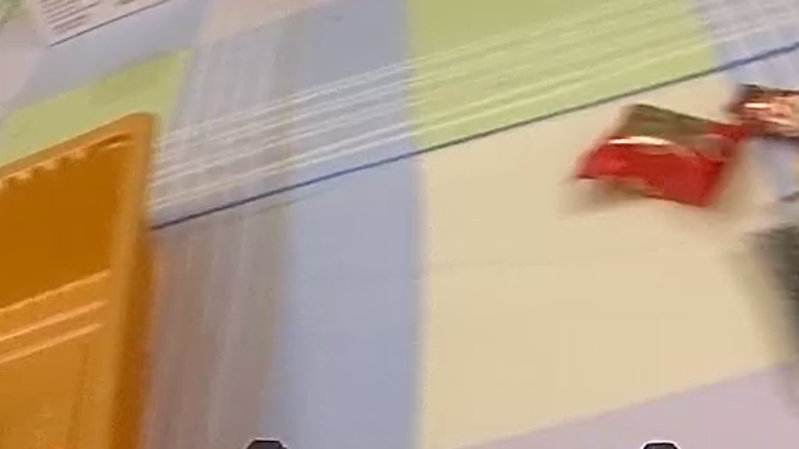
how big is the red candy packet located at <659, 152> lengthwise
[1] 5.3 cm
[2] 1.9 cm
[3] 3.2 cm
1
Set the gripper width for the red candy packet located at <659, 152>: how wide is it?
[1] 3.5 cm
[2] 7.5 cm
1
Camera-to-red candy packet located at <659, 152> range?
[1] 40.4 cm
[2] 150.3 cm
[3] 77.9 cm
[4] 289.7 cm
1
